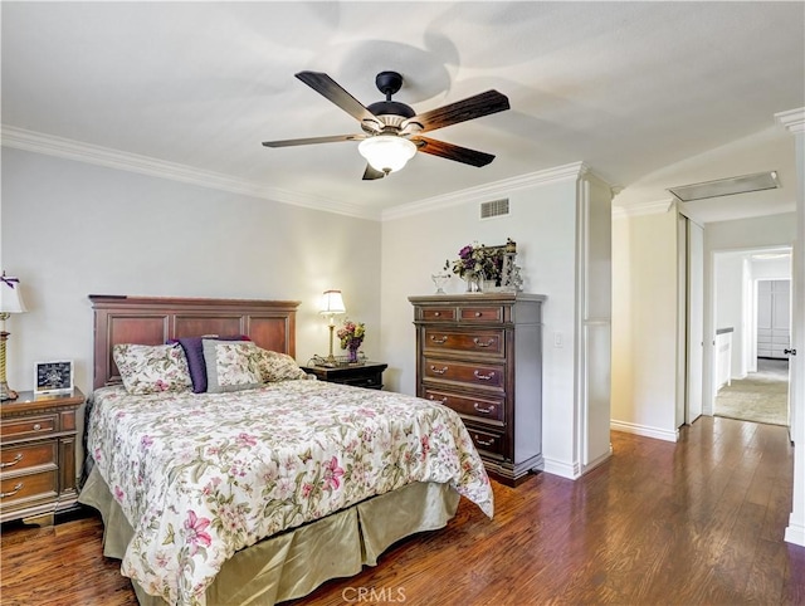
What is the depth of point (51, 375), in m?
2.90
